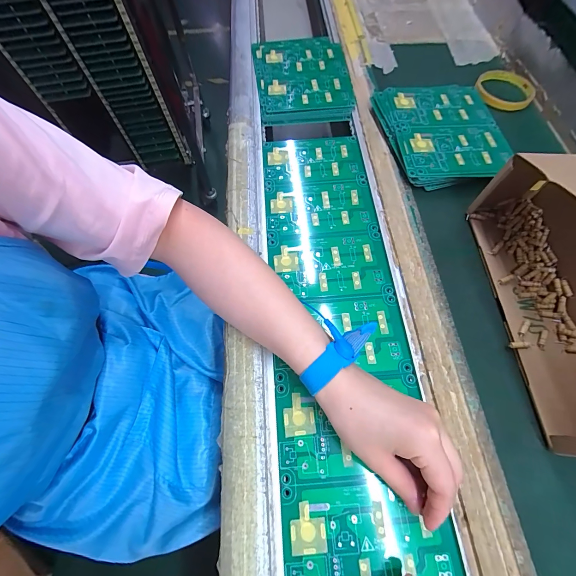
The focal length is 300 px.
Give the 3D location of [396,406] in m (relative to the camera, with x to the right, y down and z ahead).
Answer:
(0.080, 0.088, 0.219)

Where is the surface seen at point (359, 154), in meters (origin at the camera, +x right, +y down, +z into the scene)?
(0.099, -0.185, 0.410)

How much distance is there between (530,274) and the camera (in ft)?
1.016

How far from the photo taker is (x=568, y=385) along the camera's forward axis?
0.268 metres

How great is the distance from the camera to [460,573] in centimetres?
22.9

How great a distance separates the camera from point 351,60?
506 mm

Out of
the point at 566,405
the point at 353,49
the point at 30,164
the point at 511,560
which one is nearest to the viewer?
the point at 30,164

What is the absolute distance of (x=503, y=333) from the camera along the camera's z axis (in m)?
0.295

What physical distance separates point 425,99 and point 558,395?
1.296 ft

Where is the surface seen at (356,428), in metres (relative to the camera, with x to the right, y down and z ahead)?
(0.052, 0.107, 0.224)

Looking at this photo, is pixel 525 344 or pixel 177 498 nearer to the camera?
pixel 525 344

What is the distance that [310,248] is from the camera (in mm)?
355

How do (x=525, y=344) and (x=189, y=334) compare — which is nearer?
(x=525, y=344)

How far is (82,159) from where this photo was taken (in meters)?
0.228

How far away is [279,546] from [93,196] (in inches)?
12.27

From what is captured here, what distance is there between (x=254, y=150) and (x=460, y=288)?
32.1 centimetres

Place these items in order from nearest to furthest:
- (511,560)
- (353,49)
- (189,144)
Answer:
(511,560) → (353,49) → (189,144)

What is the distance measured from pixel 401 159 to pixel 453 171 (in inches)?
2.48

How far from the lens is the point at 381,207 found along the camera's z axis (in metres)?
0.367

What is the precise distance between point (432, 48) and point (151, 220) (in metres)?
0.585

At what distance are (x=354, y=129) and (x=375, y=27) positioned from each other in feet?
0.892

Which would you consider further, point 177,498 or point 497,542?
point 177,498

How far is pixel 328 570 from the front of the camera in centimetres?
23.0
